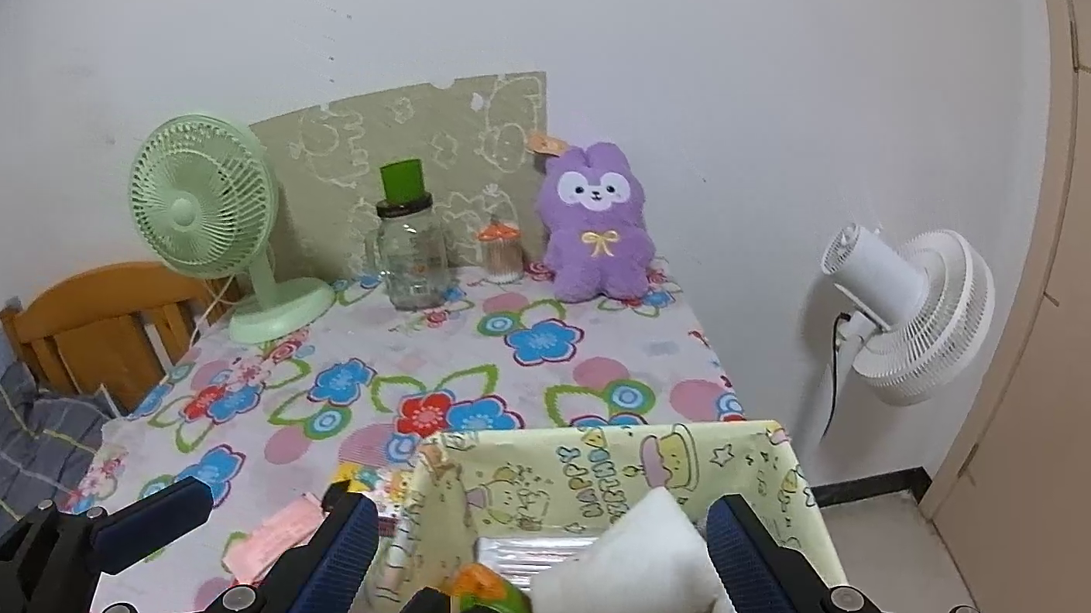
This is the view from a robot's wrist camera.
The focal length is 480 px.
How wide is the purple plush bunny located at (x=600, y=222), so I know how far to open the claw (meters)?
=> Just about 0.126 meters.
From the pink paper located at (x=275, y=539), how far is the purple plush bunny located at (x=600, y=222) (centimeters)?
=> My estimate is 47.6 centimeters.
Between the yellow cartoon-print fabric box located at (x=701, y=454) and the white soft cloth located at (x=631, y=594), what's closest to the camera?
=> The white soft cloth.
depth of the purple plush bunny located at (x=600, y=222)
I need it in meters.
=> Depth: 0.550 meters.
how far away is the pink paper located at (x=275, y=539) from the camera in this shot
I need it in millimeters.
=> It's about 296 millimeters away.
